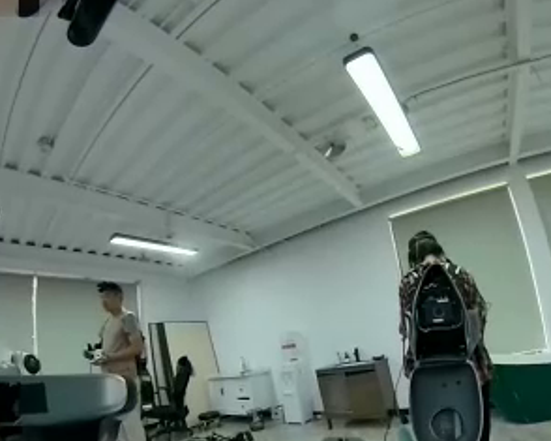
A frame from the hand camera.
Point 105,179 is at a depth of 9.7 feet.
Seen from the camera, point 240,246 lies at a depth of 14.8 feet.
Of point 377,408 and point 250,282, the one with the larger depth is point 250,282.
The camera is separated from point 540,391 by 4.7 feet.
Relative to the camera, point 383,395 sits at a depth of 8.3 feet.
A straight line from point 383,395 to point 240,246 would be 9.9 feet long.
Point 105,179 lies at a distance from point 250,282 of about 8.9 feet.
